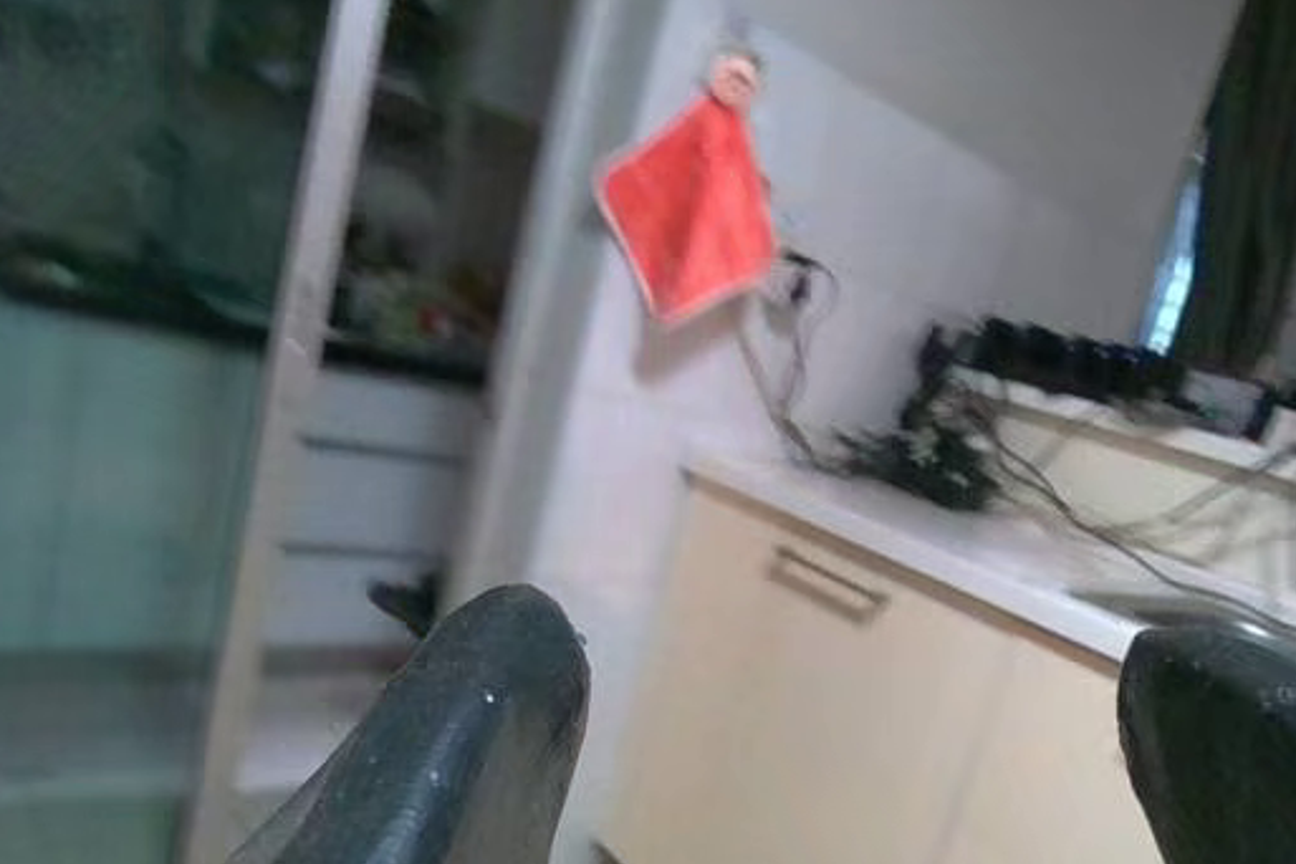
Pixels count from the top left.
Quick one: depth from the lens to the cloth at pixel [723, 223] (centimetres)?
124.5 centimetres
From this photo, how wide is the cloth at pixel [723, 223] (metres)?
0.186 metres
